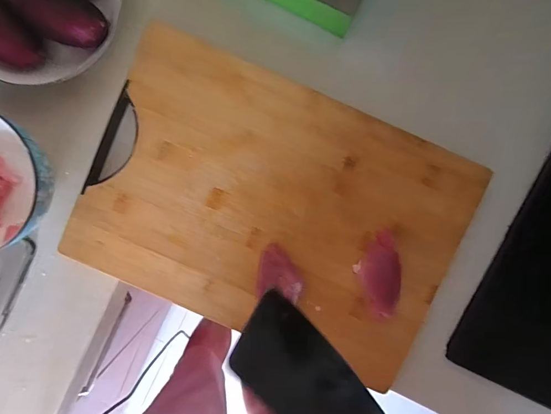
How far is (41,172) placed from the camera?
31.2 centimetres

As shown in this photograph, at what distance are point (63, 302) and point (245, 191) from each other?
0.238 meters

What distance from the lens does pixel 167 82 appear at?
0.340 metres

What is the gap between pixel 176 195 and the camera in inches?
13.99

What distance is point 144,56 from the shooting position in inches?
13.29

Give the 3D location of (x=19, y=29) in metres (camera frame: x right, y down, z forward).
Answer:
(-0.242, -0.168, 0.325)

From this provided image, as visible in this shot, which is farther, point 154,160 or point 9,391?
point 9,391

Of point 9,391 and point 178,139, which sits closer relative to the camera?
point 178,139

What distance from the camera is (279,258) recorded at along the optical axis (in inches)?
13.73

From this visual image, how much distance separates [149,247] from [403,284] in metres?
0.271

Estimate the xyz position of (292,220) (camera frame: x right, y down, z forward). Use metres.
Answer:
(0.018, 0.014, 0.358)

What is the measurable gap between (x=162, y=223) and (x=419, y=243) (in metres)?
0.269

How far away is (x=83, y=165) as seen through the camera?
0.380 meters

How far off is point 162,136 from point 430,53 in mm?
542

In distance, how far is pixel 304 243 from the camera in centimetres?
36.0

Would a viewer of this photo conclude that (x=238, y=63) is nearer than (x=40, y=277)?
Yes

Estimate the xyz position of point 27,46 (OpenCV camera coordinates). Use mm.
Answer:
(-237, -154, 329)

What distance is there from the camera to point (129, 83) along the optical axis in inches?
13.61

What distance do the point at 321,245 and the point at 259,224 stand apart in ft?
0.224

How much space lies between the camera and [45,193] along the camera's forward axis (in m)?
0.320

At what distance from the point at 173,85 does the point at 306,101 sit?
0.433ft
